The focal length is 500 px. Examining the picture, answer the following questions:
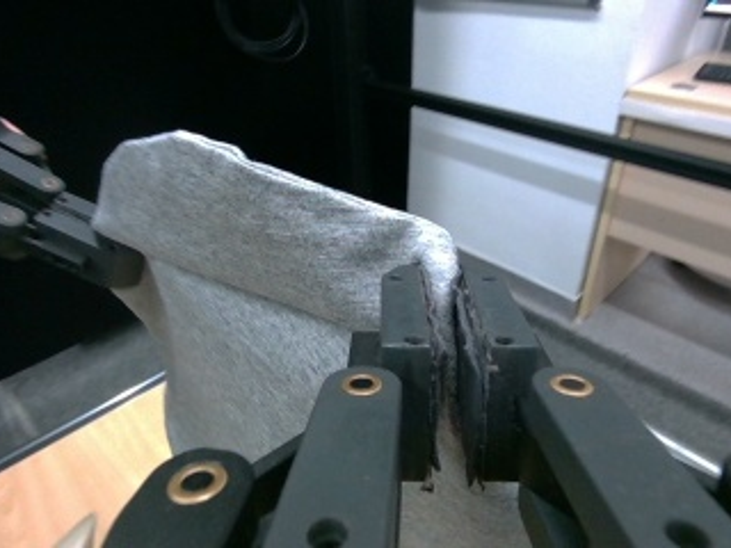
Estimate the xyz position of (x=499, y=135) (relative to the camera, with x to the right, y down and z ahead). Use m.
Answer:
(0.413, -0.426, 1.504)

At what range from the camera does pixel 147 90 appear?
3.870ft

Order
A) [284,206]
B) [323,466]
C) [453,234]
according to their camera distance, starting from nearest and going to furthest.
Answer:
1. [323,466]
2. [284,206]
3. [453,234]

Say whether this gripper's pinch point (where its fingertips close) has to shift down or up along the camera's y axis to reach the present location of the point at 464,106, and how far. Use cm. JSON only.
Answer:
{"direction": "up", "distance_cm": 42.1}

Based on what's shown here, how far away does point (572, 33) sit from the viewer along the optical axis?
1199 millimetres

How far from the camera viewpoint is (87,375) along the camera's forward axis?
1.554m

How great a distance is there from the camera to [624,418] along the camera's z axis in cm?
5.9

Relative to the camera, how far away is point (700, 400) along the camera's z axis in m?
1.270

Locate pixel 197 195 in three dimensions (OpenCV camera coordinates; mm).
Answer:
(-50, -24, 152)

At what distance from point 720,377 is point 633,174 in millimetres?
628

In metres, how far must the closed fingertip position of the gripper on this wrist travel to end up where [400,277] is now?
0.015

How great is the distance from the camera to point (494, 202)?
163.0 centimetres

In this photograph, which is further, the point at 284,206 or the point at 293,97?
the point at 293,97

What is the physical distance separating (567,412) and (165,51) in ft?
4.330

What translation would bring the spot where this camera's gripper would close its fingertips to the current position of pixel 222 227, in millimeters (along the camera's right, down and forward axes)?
(-59, -21, 41)

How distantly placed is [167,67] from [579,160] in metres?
1.080

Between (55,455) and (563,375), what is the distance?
0.643m

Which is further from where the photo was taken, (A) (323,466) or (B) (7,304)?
(B) (7,304)

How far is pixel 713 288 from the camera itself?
5.426 ft

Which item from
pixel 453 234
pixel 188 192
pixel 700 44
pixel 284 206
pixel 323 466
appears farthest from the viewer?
pixel 453 234

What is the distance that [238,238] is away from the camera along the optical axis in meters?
0.149

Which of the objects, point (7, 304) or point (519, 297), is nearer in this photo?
point (7, 304)

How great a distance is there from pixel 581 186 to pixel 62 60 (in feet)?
4.225

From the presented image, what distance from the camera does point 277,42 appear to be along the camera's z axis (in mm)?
1317

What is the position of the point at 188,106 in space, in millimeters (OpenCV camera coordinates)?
(-438, -418, 1259)

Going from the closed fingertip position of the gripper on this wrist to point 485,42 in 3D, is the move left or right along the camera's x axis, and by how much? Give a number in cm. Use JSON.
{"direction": "right", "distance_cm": 32.7}

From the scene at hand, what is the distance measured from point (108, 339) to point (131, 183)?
171.4cm
